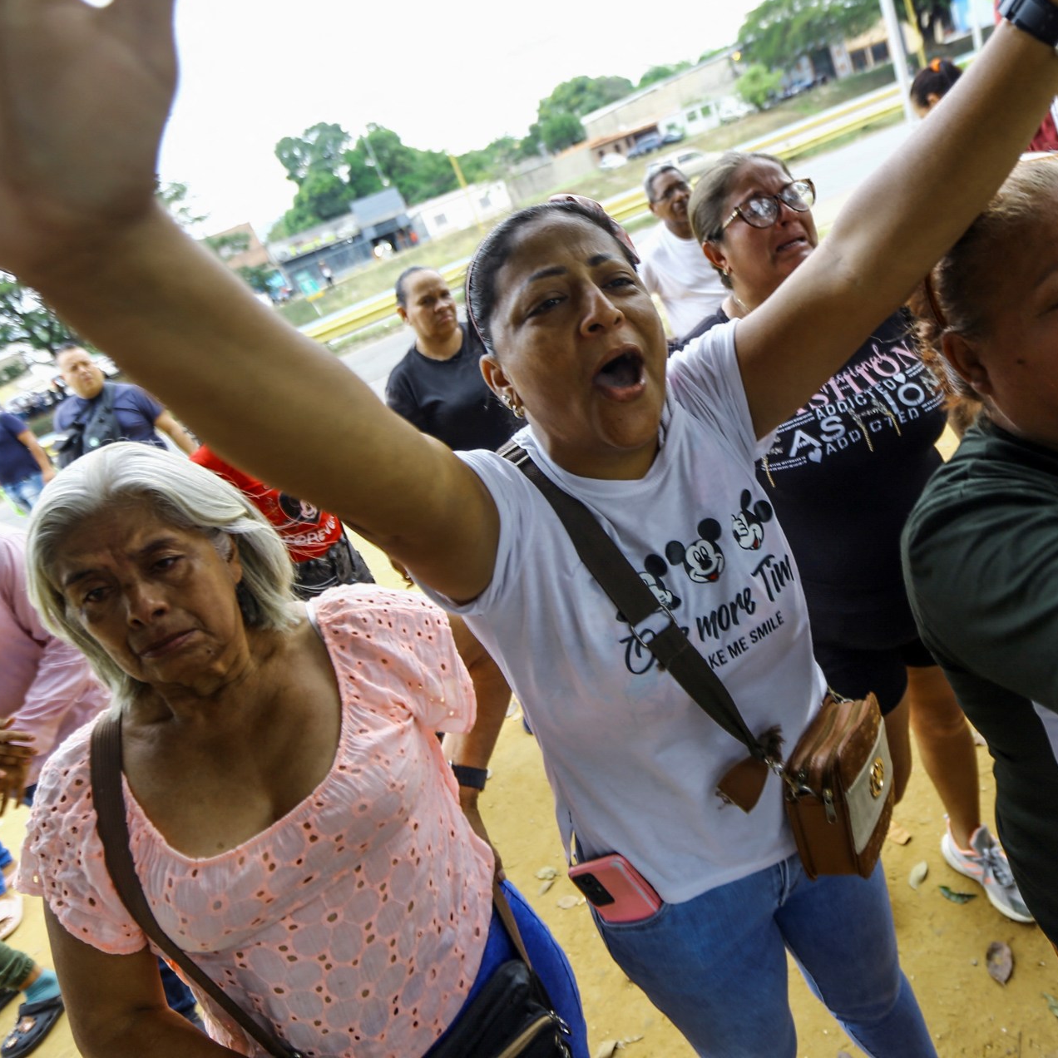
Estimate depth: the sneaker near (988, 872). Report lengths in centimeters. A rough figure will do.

About 143 centimeters.

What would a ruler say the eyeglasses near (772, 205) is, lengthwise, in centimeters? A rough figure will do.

It comes to about 14 centimeters.

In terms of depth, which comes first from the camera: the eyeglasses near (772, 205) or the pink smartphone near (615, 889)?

The closer one is the pink smartphone.

